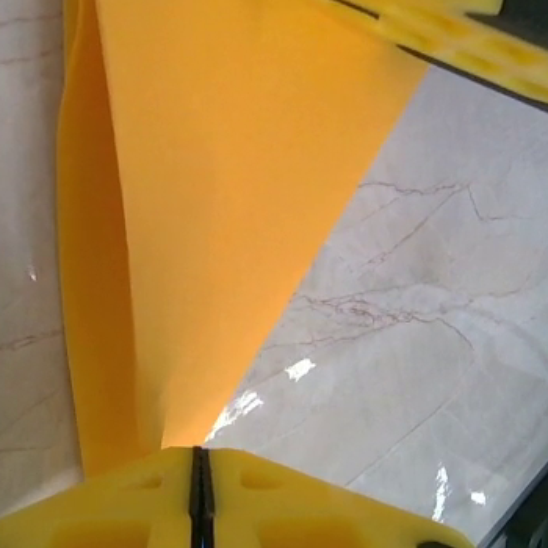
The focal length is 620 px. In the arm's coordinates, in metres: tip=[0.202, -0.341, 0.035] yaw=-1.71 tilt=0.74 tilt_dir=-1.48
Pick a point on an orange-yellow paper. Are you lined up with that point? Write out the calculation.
Orange-yellow paper: at (230, 107)
Where the gripper would land if it went straight down: (136, 431)
Offset right in the picture ≈ 0.020 m
Offset up in the picture ≈ 0.053 m
Picture right, in the arm's axes = (cos(yaw), sin(yaw)) = (cos(-1.71), sin(-1.71)) = (-0.139, -0.990)
Picture up, in the arm's axes = (-sin(yaw), cos(yaw)) = (0.990, -0.139)
Move = offset right * picture right + offset up * picture up = 0.020 * (-0.139, -0.990) + 0.053 * (0.990, -0.139) = (0.050, -0.027) m
New position = tip + move = (0.202, -0.341) + (0.050, -0.027) = (0.252, -0.368) m
Length of the move = sqrt(0.050^2 + (-0.027)^2) = 0.057 m
Lined up (within 0.02 m)? 0.057 >= 0.02, so no
